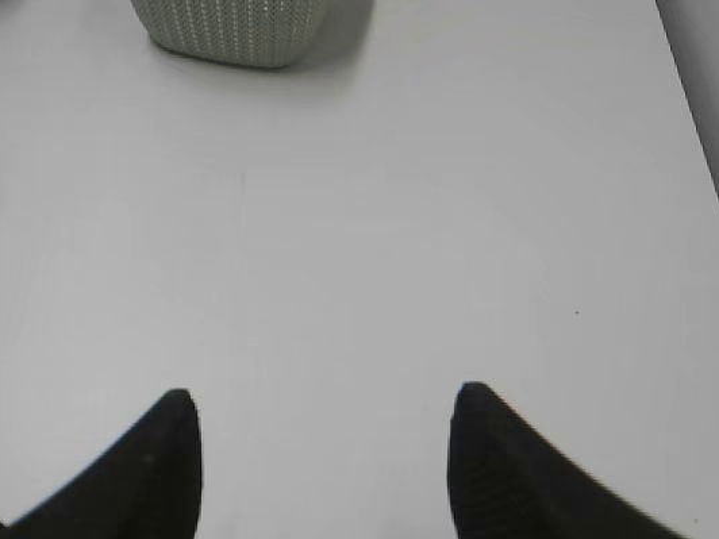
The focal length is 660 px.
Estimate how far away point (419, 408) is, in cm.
35.2
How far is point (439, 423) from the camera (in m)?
0.349
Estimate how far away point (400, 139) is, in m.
0.454
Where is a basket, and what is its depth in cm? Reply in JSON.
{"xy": [239, 33], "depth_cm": 44.6}
